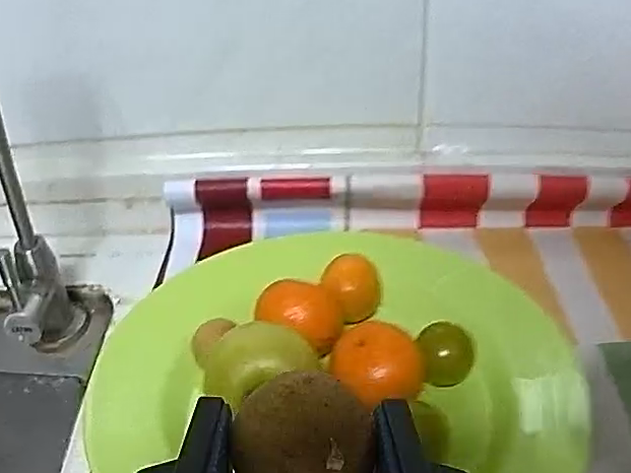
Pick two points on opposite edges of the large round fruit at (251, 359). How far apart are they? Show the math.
Real size: about 4.3 cm
Edges: (203, 386), (298, 334)
Size in the image = sqrt((298 - 203)^2 + (386 - 334)^2) = 108 px
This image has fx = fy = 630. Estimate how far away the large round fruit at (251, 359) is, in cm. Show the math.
Distance = focal length * real size / size in the image = 630 * 4.3 / 108 = 25.1 cm
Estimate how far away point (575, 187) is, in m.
0.362
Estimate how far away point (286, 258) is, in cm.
33.7
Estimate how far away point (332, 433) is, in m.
0.107
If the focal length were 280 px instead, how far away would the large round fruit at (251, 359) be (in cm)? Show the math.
Distance = focal length * real size / size in the image = 280 * 4.3 / 108 = 11.1 cm
